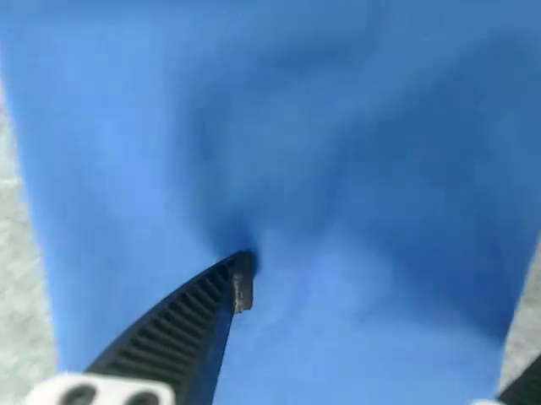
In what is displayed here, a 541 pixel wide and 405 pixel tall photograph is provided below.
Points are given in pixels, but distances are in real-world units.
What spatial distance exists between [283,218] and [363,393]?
3.03 inches

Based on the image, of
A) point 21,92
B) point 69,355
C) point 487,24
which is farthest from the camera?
point 69,355

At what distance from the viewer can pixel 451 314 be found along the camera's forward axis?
133 mm

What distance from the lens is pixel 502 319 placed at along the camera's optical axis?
135 mm

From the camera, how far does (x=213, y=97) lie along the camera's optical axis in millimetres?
114

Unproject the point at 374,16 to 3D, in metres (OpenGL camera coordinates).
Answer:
(0.026, 0.050, -0.103)

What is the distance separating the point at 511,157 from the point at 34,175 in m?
0.156

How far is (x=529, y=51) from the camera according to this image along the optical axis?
0.106 metres

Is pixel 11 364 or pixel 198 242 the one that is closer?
pixel 198 242

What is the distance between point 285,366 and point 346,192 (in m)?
0.072

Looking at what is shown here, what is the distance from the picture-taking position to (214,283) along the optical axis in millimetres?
113

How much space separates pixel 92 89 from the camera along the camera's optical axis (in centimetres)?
12.2

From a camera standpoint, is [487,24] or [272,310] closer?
[487,24]

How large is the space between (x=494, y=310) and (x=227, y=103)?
115 millimetres

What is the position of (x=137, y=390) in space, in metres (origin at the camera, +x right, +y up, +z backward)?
(-0.026, -0.035, -0.071)

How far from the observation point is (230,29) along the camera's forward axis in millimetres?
111

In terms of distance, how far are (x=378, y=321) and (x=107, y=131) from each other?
110 millimetres

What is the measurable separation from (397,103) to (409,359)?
0.091 m

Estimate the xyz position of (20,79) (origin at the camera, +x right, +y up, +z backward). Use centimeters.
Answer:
(-8.4, 4.0, -12.4)

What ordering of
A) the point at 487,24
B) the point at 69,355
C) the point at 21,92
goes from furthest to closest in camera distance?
the point at 69,355 > the point at 21,92 > the point at 487,24

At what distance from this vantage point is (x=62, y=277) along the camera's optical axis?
0.455ft

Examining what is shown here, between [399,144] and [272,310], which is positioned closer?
[399,144]

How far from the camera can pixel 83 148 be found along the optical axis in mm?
126
